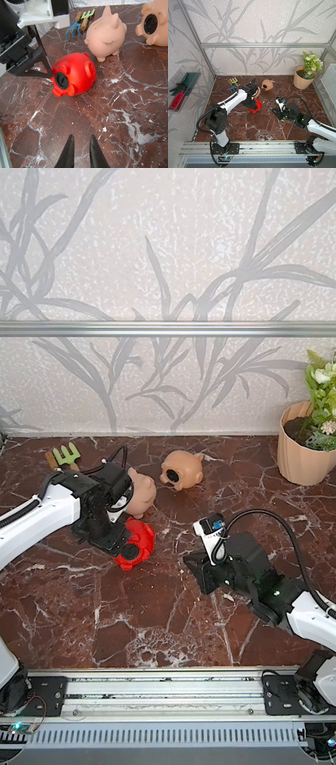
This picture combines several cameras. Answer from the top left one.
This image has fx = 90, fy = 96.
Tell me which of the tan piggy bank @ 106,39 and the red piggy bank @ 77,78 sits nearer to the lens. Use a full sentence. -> The tan piggy bank @ 106,39 and the red piggy bank @ 77,78 differ in depth, and the closer of them is the red piggy bank.
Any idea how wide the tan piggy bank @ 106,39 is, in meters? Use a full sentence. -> The width across the tan piggy bank @ 106,39 works out to 0.105 meters.
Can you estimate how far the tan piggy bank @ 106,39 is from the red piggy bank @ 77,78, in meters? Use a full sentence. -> Going straight from the red piggy bank @ 77,78 to the tan piggy bank @ 106,39 covers 0.132 meters.
